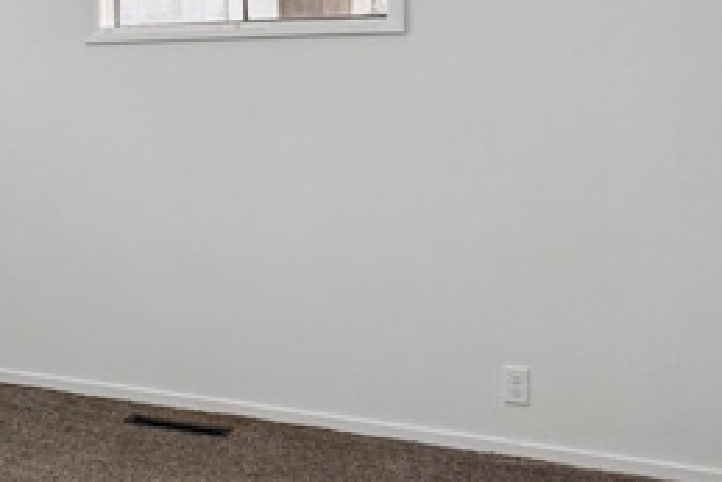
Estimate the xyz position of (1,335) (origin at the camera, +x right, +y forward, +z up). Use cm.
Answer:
(-161, 423, -43)

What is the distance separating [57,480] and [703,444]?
2116 mm

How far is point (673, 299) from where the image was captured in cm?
347

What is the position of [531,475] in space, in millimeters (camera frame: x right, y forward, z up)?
(540, 3467, -767)

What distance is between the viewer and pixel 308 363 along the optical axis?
3858 mm

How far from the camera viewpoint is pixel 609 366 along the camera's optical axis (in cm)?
355

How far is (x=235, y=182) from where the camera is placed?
3.86 metres

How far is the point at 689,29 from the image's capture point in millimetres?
3348

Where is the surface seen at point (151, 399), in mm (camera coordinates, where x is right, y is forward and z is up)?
(-876, 4053, -660)

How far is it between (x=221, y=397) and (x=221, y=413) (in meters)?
0.07

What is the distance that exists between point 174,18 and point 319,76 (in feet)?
2.42

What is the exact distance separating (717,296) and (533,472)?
83 centimetres

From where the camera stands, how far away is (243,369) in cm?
394

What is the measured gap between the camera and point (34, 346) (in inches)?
165

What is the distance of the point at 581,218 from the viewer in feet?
11.5

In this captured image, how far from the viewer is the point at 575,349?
3.57 meters

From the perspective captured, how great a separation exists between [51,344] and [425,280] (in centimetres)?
167

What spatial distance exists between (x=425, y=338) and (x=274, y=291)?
606mm
